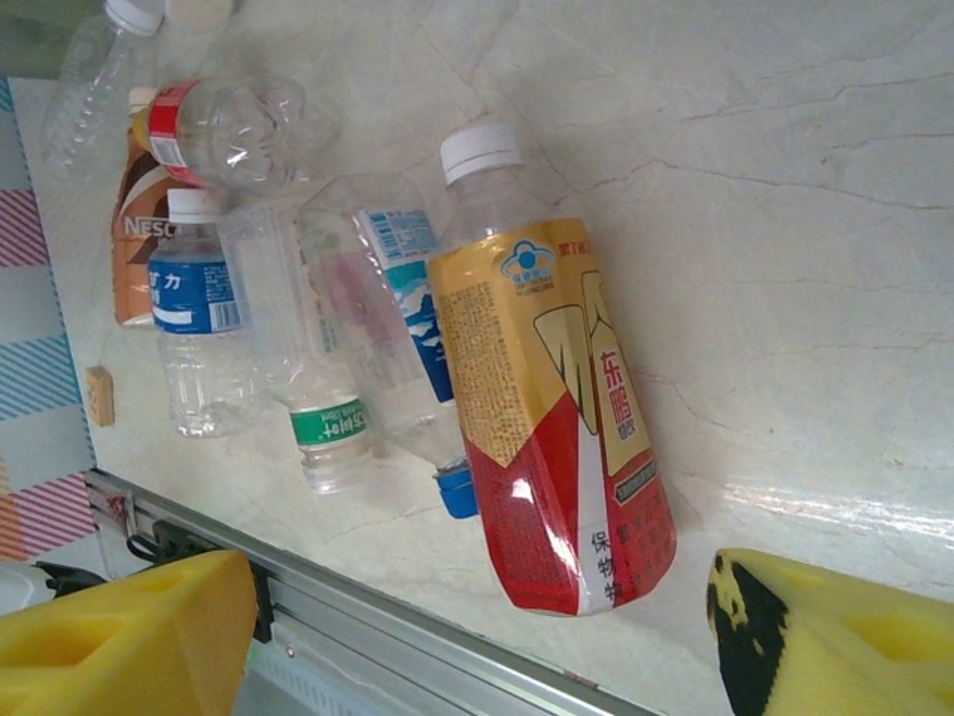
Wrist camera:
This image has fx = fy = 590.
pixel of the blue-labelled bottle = 194,321
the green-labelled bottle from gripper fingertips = 9.4 inches.
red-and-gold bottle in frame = 1.
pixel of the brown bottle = 134,246
